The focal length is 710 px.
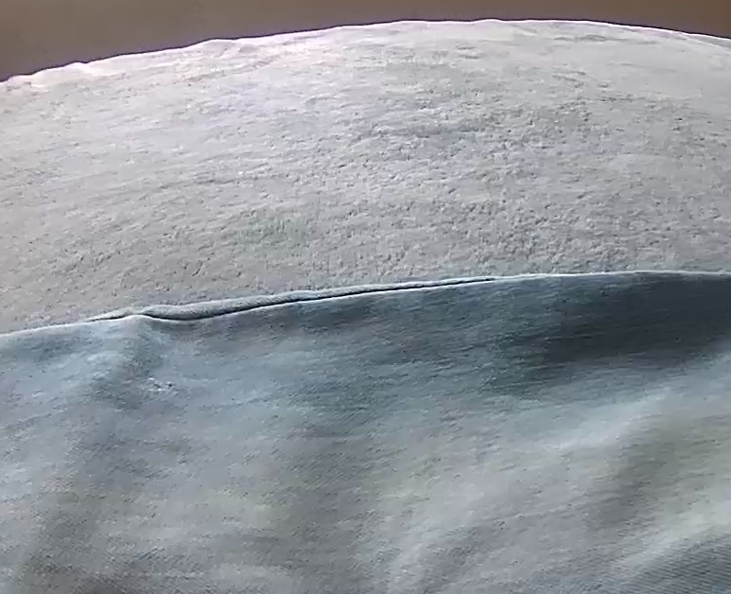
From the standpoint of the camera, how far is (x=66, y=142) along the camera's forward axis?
434 millimetres

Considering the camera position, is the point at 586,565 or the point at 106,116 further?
the point at 106,116

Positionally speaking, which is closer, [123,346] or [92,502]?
[92,502]

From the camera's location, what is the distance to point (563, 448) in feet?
0.609

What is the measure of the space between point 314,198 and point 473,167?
3.20 inches

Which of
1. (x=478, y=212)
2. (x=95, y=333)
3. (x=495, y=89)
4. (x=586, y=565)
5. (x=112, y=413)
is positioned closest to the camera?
(x=586, y=565)

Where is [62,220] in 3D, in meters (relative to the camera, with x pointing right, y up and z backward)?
(-0.152, 0.044, -0.332)

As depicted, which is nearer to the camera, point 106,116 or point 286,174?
point 286,174

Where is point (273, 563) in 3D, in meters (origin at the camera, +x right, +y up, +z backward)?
(-0.023, -0.062, -0.158)

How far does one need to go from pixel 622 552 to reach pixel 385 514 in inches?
2.37

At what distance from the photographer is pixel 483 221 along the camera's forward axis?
0.299 meters

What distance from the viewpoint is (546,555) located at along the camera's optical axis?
0.514 feet

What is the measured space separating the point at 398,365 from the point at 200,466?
0.067 metres

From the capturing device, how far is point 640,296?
0.231 m

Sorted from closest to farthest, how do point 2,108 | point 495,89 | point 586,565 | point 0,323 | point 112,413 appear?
point 586,565, point 112,413, point 0,323, point 495,89, point 2,108

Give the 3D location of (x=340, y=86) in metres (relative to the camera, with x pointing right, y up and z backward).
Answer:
(-0.021, 0.144, -0.467)

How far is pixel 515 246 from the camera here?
28.1 centimetres

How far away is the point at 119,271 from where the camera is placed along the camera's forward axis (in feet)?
0.928

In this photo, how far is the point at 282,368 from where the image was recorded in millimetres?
214

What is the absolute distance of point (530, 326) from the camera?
0.730 ft

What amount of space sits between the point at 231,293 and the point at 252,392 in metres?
0.065

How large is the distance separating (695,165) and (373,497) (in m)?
0.283
